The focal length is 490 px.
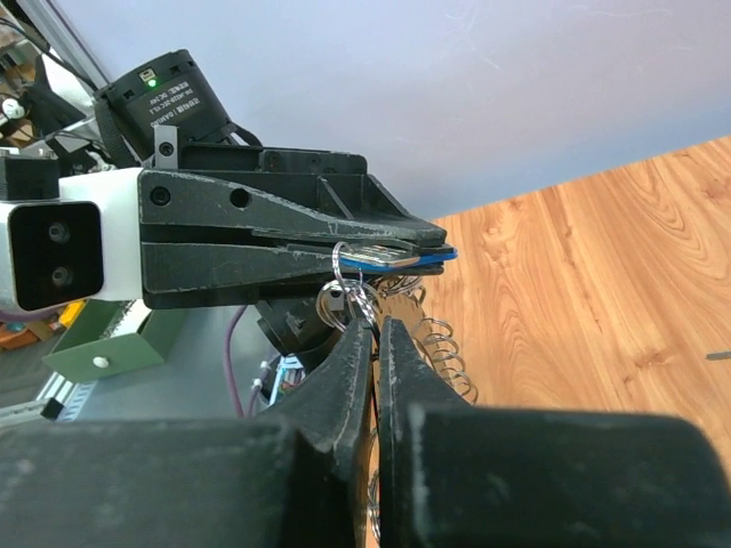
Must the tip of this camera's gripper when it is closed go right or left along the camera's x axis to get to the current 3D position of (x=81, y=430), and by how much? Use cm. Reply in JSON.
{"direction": "left", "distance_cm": 1.7}

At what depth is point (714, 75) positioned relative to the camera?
0.62m

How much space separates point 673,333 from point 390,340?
0.45 m

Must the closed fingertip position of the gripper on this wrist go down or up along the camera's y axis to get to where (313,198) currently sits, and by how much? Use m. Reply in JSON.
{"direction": "up", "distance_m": 0.051}

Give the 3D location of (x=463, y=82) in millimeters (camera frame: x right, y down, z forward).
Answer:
(134, -261, 663)

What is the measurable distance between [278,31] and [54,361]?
1.945ft

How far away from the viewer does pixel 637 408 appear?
1.376ft

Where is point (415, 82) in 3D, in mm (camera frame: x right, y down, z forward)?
(69, -263, 670)

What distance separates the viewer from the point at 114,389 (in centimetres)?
74.3

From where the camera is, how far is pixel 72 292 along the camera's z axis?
0.648ft

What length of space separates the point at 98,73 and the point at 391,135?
1.397 feet

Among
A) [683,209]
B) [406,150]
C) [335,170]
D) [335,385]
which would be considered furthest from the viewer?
[406,150]

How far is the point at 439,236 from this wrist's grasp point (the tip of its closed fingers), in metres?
0.04

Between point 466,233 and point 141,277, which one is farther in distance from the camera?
point 466,233

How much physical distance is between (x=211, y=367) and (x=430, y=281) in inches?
12.85

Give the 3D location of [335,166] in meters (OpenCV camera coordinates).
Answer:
(-0.014, -0.050, 0.228)

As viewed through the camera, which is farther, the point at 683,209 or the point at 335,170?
the point at 683,209

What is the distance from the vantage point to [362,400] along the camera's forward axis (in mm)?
85

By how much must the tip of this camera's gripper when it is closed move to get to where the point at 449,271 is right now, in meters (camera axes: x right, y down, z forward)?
(0.114, -0.021, 0.500)

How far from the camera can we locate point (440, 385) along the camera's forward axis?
0.09 metres

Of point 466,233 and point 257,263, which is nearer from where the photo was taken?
point 257,263

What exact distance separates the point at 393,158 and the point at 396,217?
1.843 ft

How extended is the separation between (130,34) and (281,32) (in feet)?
0.69

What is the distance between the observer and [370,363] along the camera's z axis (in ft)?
0.35

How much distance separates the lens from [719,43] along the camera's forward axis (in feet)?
1.97

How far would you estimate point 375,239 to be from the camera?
0.563 feet

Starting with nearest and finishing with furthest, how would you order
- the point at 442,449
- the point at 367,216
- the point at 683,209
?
the point at 442,449
the point at 367,216
the point at 683,209
